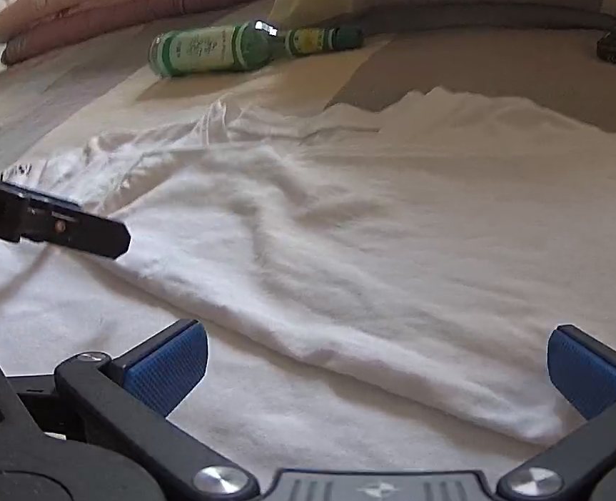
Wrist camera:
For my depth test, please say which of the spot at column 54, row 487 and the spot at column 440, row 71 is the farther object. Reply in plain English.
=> From the camera's viewpoint, the farther of the spot at column 54, row 487 and the spot at column 440, row 71 is the spot at column 440, row 71.
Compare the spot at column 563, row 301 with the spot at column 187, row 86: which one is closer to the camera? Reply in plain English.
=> Comparing the spot at column 563, row 301 and the spot at column 187, row 86, the smaller distance from the camera belongs to the spot at column 563, row 301.
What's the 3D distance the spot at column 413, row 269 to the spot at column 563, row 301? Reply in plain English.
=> The actual distance between the spot at column 413, row 269 and the spot at column 563, row 301 is close to 2.5 in.
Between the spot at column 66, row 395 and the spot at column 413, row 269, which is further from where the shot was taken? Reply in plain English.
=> Out of the spot at column 413, row 269 and the spot at column 66, row 395, the one further from the camera is the spot at column 413, row 269.
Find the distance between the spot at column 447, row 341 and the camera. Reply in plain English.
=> From the look of it, the spot at column 447, row 341 is 6.9 in from the camera.
